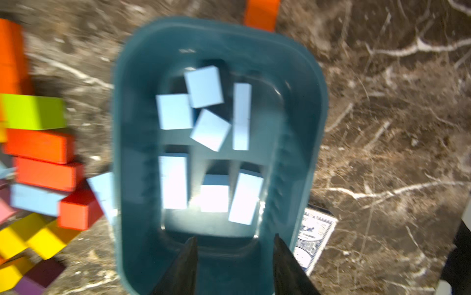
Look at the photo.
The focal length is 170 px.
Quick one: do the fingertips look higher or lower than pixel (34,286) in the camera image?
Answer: higher
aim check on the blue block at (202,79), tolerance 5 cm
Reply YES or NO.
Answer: NO
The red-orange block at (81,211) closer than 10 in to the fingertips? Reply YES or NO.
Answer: YES
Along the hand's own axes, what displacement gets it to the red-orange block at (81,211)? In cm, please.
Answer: 16.8 to the left, 4.7 down and 7.0 forward
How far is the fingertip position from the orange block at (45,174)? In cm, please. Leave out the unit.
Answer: 23.0
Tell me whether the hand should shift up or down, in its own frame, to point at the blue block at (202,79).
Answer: up
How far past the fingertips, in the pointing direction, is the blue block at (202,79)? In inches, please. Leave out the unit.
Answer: 4.0
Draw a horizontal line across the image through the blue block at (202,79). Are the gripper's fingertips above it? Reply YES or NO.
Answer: NO
